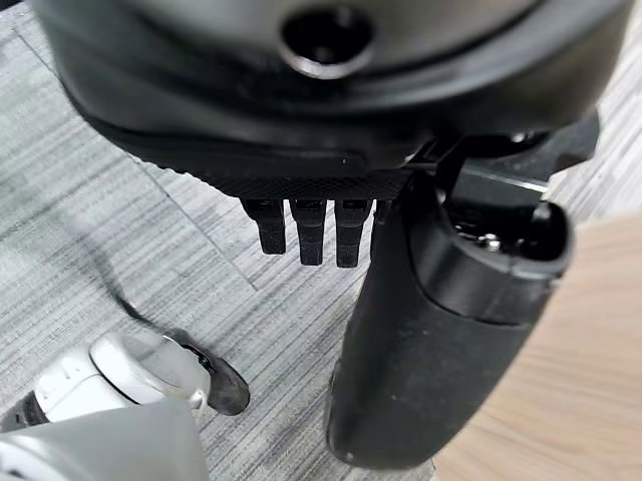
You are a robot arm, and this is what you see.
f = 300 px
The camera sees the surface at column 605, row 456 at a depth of 241 mm.
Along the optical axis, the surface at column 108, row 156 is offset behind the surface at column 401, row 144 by 439 mm.
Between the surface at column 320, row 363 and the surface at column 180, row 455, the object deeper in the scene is the surface at column 320, row 363.
